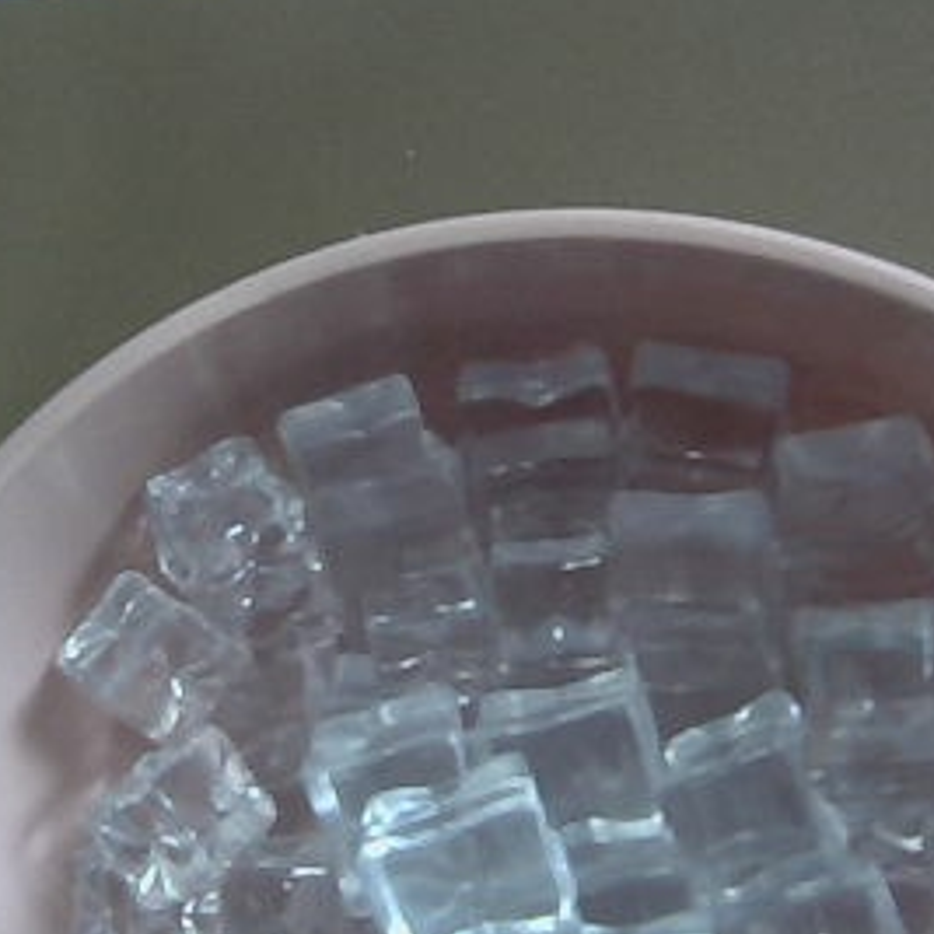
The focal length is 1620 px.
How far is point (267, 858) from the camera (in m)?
0.243
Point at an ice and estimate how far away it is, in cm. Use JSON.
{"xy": [141, 648], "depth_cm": 24.1}
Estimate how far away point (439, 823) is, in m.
0.237
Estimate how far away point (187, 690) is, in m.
0.242
